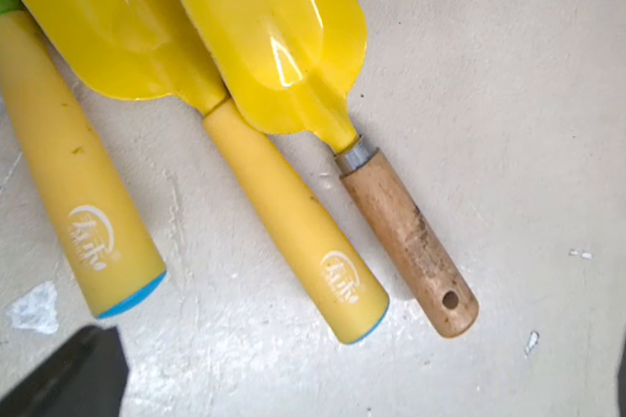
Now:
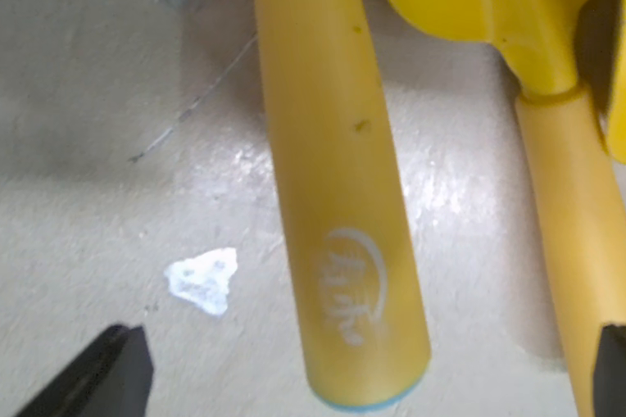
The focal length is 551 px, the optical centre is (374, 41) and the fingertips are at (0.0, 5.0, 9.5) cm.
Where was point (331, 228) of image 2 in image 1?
[70, 209]
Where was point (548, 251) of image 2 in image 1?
[247, 200]
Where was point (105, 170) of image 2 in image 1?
out of view
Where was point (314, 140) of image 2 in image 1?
[47, 165]
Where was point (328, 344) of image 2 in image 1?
[89, 277]
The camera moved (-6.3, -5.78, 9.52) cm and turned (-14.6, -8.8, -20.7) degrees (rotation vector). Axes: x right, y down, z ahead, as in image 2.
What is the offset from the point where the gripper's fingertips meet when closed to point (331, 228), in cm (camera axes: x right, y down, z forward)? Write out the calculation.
In image 1: (70, 209)
Lens distortion: small
With the camera's turn undone = (70, 209) rotated by (14.6, 8.8, 20.7) degrees = (164, -32)
Parallax in y = -32 - 228 = -260 px
Pixels from centre = -32 - 41 = -73 px
Depth = (focal length * move down - pixels from centre * move ahead) / parallax = (551 * (-5.78) - (-73) * 9.52) / (-260) = (-3184.78 - (-694.96)) / (-260) = -2489.82 / (-260) = 9.6 cm
Right of the camera: about -0.7 cm
Down from the camera: about 3.0 cm
From the fingertips = (right, down, depth) - fingertips = (-0.7, 3.0, 9.6) - (0.0, 5.0, 9.5) = (-0.7, -2.0, 0.1) cm
Would closing now pinch that exact spot? maybe
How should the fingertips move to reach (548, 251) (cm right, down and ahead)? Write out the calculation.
In image 1: (247, 200)
Lens distortion: small
With the camera's turn undone = (247, 200) rotated by (14.6, 8.8, 20.7) degrees = (314, 19)
Parallax in x = 314 - 548 = -234 px
Pixels from centre = 314 - 374 = -60 px
Depth = (focal length * move right - pixels from centre * move ahead) / parallax = (551 * (-6.3) - (-60) * 9.52) / (-234) = (-3471.3 - (-571.2)) / (-234) = -2900.1 / (-234) = 12.4 cm
Right of the camera: about 3.9 cm
Down from the camera: about 4.5 cm
From the fingertips = (right, down, depth) - fingertips = (3.9, 4.5, 12.4) - (0.0, 5.0, 9.5) = (3.9, -0.5, 2.9) cm
Would closing now pinch that exact spot? no
